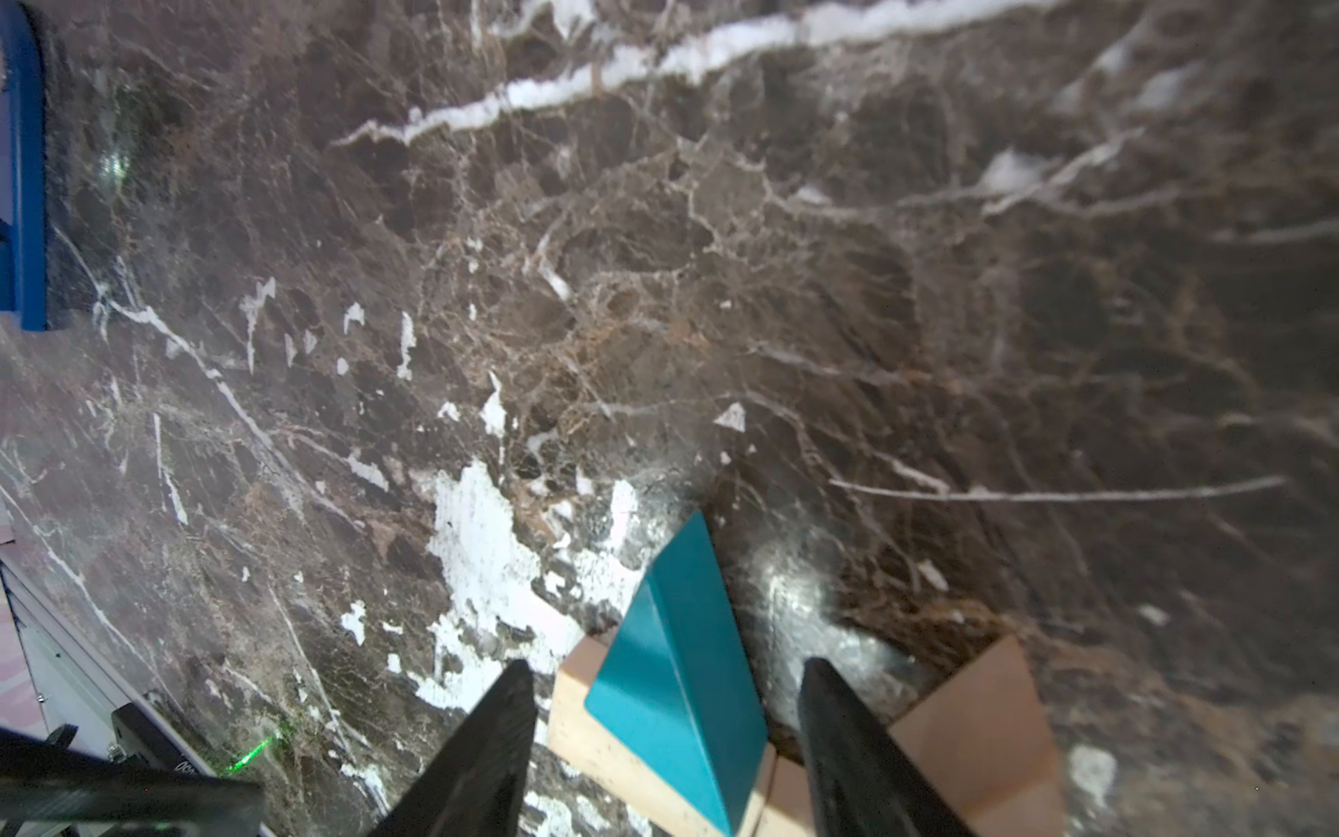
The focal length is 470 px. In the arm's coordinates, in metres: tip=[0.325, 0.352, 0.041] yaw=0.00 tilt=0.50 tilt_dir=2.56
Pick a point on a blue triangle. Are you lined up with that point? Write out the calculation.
Blue triangle: pixel (681, 653)
Spot straight below the gripper: (667, 688)
Error right in the picture ≈ 0.003 m
Error up in the picture ≈ 0.008 m
Picture right, in the arm's axes = (cos(yaw), sin(yaw)) = (cos(0.00), sin(0.00)) = (1.000, 0.000)
Picture up, in the arm's axes = (-sin(yaw), cos(yaw)) = (0.000, 1.000)
Move = error right * picture right + error up * picture up = 0.003 * (1.000, 0.000) + 0.008 * (0.000, 1.000) = (0.003, 0.008) m
Goal = tip + move = (0.325, 0.352) + (0.003, 0.008) = (0.328, 0.360) m
Distance to move = sqrt(0.003^2 + 0.008^2) = 0.009 m
Lined up (within 0.02 m)? 0.009 < 0.02, so yes
